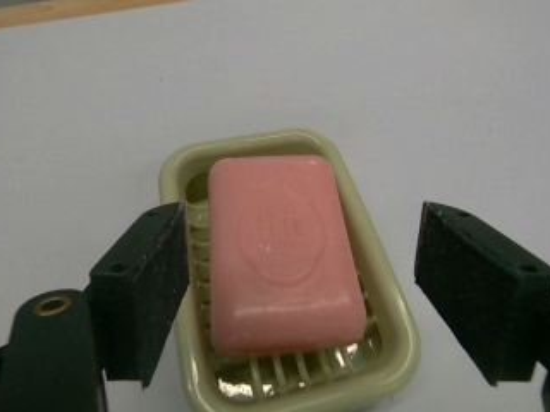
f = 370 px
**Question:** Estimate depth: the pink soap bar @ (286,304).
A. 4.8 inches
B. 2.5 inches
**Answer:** A

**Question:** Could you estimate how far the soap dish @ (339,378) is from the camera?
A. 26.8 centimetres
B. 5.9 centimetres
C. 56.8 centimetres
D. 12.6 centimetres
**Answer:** D

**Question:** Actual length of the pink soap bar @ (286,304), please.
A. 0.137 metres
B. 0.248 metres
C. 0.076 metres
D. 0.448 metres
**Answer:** C

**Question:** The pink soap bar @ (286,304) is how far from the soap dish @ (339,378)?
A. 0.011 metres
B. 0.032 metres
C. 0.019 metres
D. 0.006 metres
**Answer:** B

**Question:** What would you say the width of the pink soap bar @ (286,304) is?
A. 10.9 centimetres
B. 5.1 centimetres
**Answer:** B

